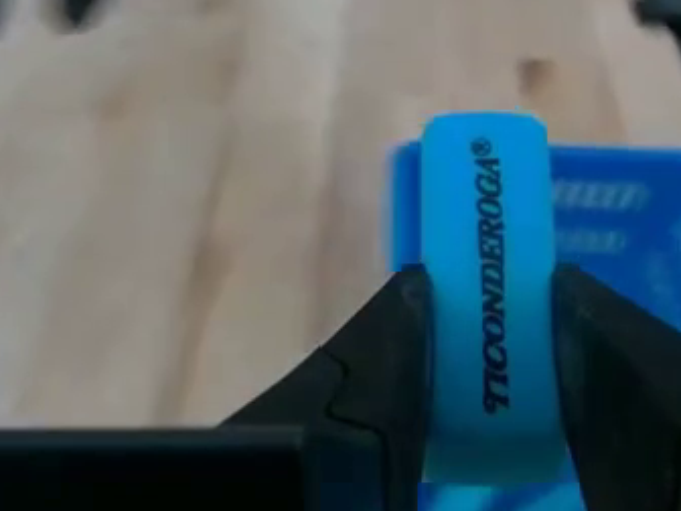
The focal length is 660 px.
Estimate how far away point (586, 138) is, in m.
0.306
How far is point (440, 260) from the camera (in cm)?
8.7
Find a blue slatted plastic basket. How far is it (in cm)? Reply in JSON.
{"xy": [645, 224], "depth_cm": 24.4}
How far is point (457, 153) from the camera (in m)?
0.095
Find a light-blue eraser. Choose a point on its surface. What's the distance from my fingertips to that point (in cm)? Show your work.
Where the fingertips would meet: pixel (483, 287), depth ≈ 11.0 cm
Light-blue eraser: pixel (495, 443), depth ≈ 8.3 cm
Ahead = object depth − fingertip depth = 8.3 − 11.0 = -2.7 cm
Right of the fingertips ≈ -0.1 cm
Down from the fingertips ≈ 1.5 cm
Distance = √(ahead² + right² + down²) = √((-2.7)² + (-0.1)² + 1.5²) = 3.1 cm
